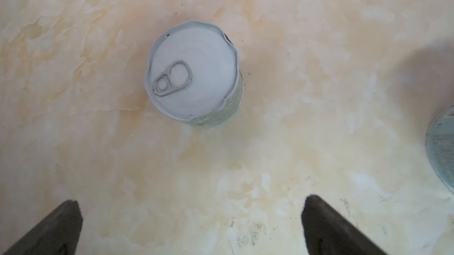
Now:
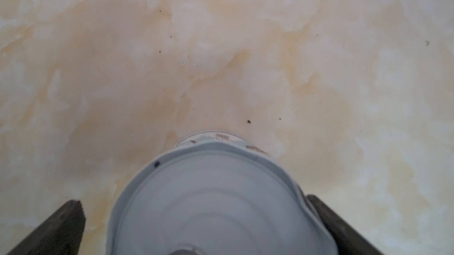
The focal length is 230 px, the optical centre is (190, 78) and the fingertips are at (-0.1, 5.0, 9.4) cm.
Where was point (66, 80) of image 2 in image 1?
[125, 34]
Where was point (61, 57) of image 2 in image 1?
[122, 23]
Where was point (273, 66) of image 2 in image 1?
[239, 13]
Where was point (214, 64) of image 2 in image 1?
[206, 16]
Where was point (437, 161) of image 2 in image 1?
[334, 54]
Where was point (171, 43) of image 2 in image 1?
[182, 8]
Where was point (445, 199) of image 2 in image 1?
[339, 74]
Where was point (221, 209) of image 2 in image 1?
[193, 46]
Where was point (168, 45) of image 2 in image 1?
[180, 9]
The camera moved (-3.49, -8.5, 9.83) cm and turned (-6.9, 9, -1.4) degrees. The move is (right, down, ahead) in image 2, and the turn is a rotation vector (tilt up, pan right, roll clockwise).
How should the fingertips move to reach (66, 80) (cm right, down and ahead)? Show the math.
In image 1: (125, 34)
Lens distortion: small
With the camera's turn undone = (125, 34) rotated by (6.9, -9, 1.4) degrees = (82, -1)
Shift in y = -1 - 80 = -81 px
Pixels from centre = -1 - 78 = -79 px
Depth = (focal length * move down - pixels from centre * move ahead) / shift = (230 * (-8.5) - (-79) * 9.83) / (-81) = (-1955 - (-776.57)) / (-81) = -1178.43 / (-81) = 14.5 cm
Right of the camera = (x - centre x) * depth / focal length = (66 - 190) * 14.5 / 230 = -7.8 cm
Down from the camera = (y - centre y) * depth / focal length = (80 - 78) * 14.5 / 230 = 0.1 cm
From the fingertips = (right, down, depth) - fingertips = (-7.8, 0.1, 14.5) - (-0.1, 5.0, 9.4) = (-7.7, -4.9, 5.1) cm
Between the fingers? no
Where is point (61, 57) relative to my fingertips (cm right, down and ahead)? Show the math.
In image 1: (122, 23)
Lens distortion: small
With the camera's turn undone = (122, 23) rotated by (6.9, -9, 1.4) degrees = (79, -14)
Shift in y = -14 - 57 = -71 px
Pixels from centre = -14 - 78 = -92 px
Depth = (focal length * move down - pixels from centre * move ahead) / shift = (230 * (-8.5) - (-92) * 9.83) / (-71) = (-1955 - (-904.36)) / (-71) = -1050.64 / (-71) = 14.8 cm
Right of the camera ≈ -8.3 cm
Down from the camera ≈ -1.2 cm
From the fingertips = (right, down, depth) - fingertips = (-8.3, -1.2, 14.8) - (-0.1, 5.0, 9.4) = (-8.2, -6.2, 5.4) cm
Between the fingers? no
